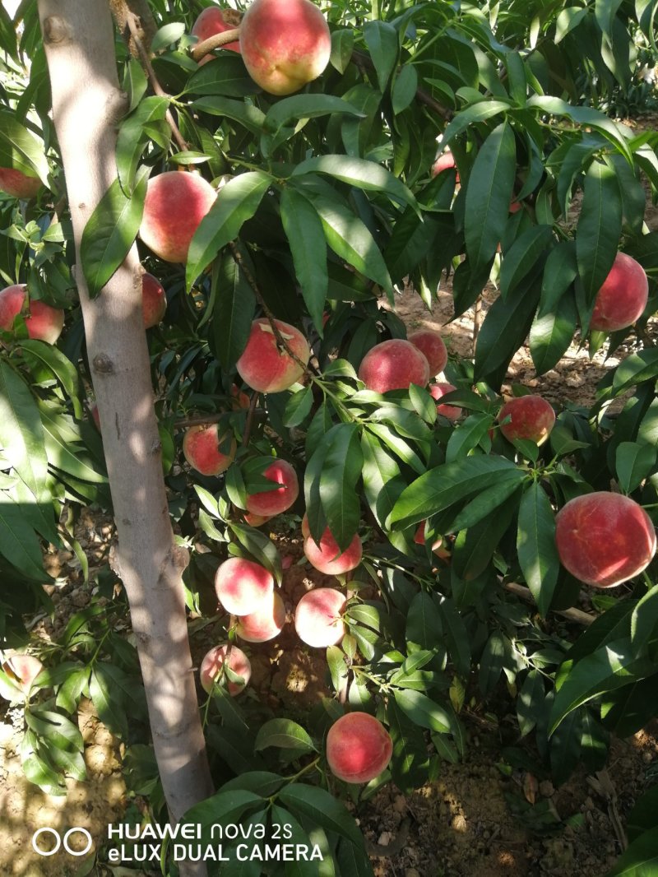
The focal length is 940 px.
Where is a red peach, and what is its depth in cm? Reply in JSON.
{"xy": [174, 212], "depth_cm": 78.2}
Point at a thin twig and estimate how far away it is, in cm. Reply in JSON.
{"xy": [155, 81], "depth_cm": 78.8}
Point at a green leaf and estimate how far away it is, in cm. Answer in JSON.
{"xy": [599, 226], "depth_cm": 74.2}
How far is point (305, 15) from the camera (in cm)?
78.4
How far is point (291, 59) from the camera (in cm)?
76.9
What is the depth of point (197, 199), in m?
0.786
